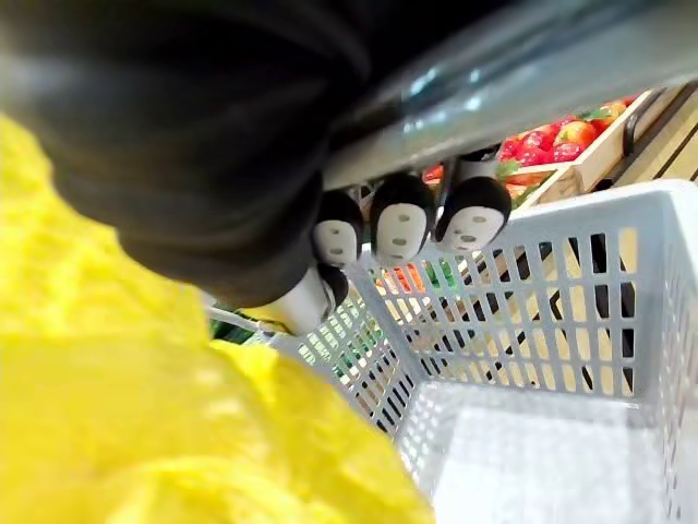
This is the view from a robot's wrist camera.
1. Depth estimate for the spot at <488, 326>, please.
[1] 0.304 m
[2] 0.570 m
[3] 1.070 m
1
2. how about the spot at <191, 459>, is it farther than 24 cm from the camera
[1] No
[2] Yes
1
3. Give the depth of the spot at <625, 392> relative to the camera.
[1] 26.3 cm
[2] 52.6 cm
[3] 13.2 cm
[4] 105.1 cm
1
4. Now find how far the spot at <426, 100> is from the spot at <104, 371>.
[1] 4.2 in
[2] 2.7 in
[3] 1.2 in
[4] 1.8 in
1
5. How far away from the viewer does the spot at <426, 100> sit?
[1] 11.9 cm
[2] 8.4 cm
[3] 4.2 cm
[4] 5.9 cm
4
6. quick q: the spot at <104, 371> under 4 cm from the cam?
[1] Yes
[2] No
2
